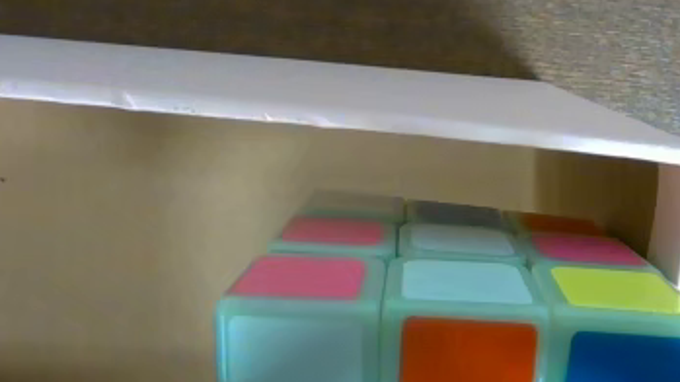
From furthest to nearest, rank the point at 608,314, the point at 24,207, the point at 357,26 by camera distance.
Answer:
the point at 24,207
the point at 357,26
the point at 608,314

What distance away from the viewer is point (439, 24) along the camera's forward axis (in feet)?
0.59

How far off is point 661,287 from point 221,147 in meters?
0.14

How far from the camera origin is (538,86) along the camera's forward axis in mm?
170

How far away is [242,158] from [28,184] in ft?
0.22

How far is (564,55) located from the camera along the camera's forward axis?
18.0 centimetres

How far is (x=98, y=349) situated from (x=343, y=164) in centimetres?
10.2

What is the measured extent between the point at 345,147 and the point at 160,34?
6.3 cm

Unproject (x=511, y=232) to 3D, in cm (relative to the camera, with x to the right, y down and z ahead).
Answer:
(2.9, 0.7, 10.4)

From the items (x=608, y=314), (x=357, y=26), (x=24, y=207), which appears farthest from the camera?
(x=24, y=207)

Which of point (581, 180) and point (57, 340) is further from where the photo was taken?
point (57, 340)

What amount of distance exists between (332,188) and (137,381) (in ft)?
0.31

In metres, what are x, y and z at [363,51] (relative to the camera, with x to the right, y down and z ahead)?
(0.007, -0.041, 0.184)

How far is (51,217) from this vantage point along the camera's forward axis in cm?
20.4

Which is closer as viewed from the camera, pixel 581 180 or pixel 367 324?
pixel 367 324

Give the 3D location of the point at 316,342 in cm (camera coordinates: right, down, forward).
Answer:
(-0.3, 1.8, 7.5)

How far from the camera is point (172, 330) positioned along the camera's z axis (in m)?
0.21

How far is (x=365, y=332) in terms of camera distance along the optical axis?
0.246ft

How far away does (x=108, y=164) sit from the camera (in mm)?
198

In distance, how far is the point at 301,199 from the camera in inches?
7.75

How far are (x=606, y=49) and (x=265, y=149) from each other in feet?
0.35

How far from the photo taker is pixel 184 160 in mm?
196

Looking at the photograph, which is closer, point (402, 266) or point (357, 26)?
point (402, 266)
